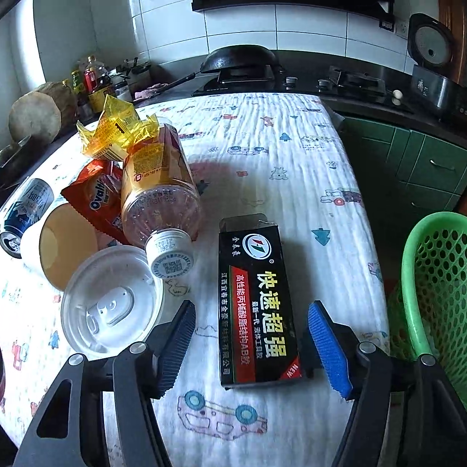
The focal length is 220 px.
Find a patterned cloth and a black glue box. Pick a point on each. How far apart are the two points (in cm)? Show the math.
Patterned cloth: pixel (287, 153), depth ≈ 26.7 cm
Black glue box: pixel (258, 302), depth ≈ 12.9 cm
Gap across the image ≈ 15.9 cm
Depth gap = 26.7 − 12.9 = 13.8 cm
Straight-line distance = √(gap across the image² + depth gap²) = √(15.9² + 13.8²) = 21.1 cm
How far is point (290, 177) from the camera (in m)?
0.234
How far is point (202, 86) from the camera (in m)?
0.657
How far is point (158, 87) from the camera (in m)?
0.702
